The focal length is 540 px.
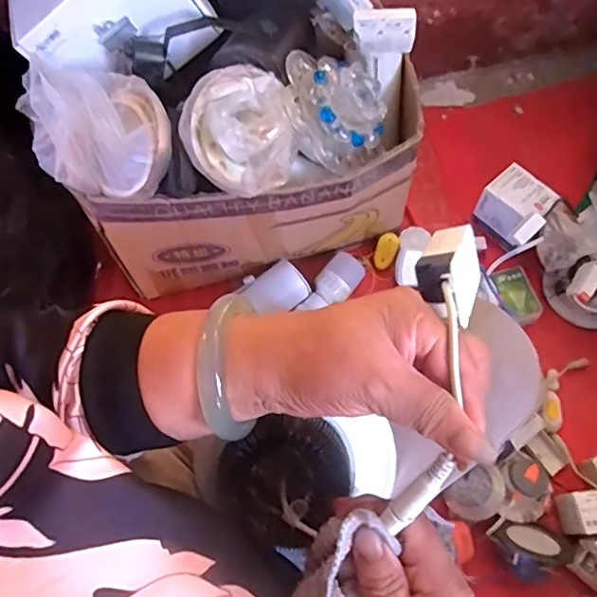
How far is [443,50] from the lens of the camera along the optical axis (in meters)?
0.958

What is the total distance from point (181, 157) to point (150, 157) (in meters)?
0.034

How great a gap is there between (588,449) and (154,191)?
706 mm

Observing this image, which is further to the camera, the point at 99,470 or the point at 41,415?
the point at 99,470

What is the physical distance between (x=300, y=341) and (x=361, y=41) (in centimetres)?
50.9

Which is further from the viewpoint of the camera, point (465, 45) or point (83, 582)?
point (465, 45)

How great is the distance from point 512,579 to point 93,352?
0.657 meters

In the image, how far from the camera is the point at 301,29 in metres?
0.716

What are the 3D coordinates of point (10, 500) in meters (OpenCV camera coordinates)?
(-0.096, 0.068, 0.183)

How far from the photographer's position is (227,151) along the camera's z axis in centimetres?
57.9

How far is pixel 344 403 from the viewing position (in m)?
0.236

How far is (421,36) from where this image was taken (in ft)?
3.006

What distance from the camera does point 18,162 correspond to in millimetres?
722

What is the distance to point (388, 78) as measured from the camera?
70.7cm

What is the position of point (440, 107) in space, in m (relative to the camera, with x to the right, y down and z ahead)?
(0.264, -0.356, 1.017)

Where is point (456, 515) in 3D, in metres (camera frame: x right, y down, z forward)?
(0.214, 0.294, 0.739)

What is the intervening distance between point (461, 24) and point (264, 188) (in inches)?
21.17

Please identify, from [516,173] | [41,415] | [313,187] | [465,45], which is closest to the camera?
[41,415]

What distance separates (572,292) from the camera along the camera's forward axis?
797mm

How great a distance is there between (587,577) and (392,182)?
1.858 feet

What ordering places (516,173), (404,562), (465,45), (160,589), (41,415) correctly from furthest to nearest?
1. (465,45)
2. (516,173)
3. (404,562)
4. (160,589)
5. (41,415)

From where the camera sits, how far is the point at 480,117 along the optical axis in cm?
101.0

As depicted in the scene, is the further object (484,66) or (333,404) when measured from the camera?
(484,66)
